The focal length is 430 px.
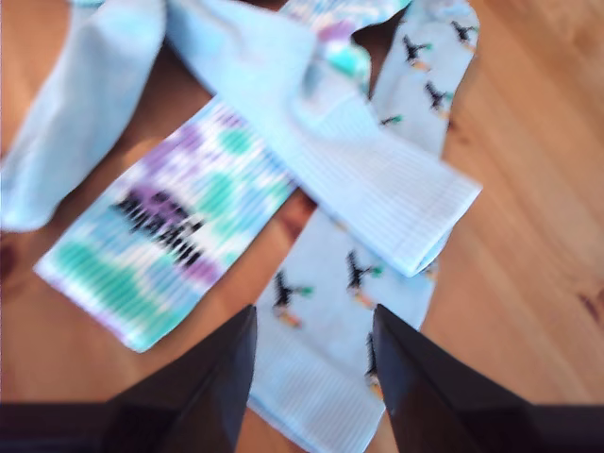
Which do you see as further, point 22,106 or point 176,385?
point 22,106

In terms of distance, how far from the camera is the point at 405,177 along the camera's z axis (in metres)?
0.239

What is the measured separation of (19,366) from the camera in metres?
0.193

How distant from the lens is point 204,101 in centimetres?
26.0

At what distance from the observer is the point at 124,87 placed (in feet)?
0.750

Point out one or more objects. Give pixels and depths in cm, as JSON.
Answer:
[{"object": "bird-print sock", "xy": [331, 312], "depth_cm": 21.7}]

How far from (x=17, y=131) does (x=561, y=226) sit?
32.5 centimetres

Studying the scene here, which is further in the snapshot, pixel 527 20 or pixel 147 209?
pixel 527 20

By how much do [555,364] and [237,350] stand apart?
0.207m

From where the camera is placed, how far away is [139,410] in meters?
0.061

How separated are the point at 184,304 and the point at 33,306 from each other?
0.071m

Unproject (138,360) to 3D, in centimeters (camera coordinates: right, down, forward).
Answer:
(-8.0, 6.2, 20.2)

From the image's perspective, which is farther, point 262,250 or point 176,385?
point 262,250

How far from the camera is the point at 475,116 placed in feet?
0.962

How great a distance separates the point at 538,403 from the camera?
226mm

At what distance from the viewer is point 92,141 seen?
21.8cm

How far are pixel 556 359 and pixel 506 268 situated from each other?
0.055 m

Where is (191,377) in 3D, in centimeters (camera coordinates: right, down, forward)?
(-2.4, 3.0, 8.8)
